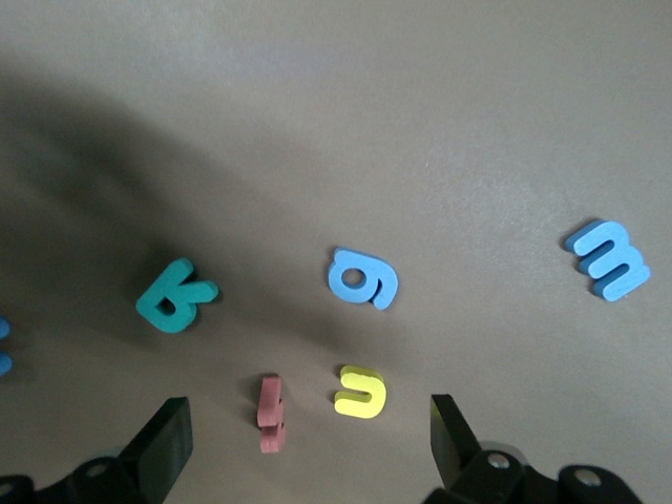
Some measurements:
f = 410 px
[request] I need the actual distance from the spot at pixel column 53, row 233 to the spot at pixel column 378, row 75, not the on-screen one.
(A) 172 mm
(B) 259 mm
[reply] A
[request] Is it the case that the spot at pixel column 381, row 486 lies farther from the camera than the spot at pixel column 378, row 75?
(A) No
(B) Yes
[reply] B
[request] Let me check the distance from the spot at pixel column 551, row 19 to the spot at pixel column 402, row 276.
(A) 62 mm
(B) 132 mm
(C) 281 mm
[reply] B
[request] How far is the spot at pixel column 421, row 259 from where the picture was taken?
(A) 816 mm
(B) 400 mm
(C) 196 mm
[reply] C
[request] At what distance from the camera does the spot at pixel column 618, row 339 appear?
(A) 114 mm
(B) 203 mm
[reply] B
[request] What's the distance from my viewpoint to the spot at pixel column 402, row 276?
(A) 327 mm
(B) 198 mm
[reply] B
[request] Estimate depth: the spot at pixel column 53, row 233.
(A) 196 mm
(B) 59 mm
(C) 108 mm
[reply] A
